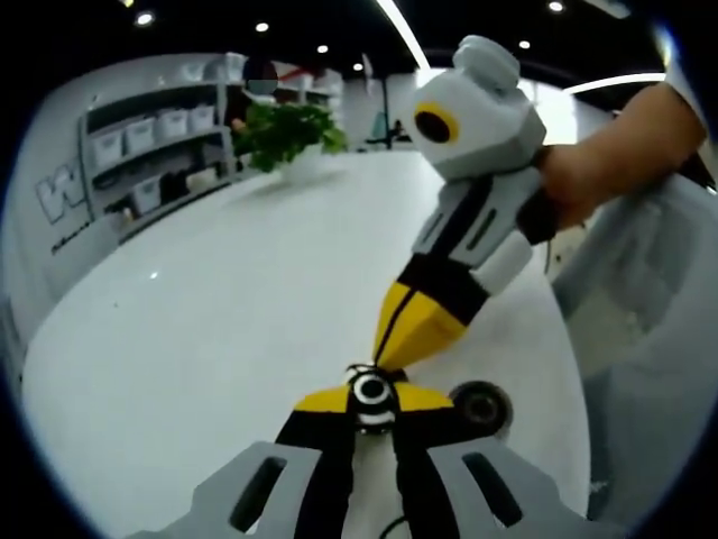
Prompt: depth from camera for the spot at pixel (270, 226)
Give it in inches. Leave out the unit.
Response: 16.2

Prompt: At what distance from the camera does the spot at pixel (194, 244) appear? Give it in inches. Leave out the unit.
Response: 15.4

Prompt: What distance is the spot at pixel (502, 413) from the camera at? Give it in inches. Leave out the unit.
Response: 3.8

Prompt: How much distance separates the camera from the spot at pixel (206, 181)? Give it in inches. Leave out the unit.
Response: 74.6

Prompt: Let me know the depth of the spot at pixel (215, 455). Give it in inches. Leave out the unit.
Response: 3.8

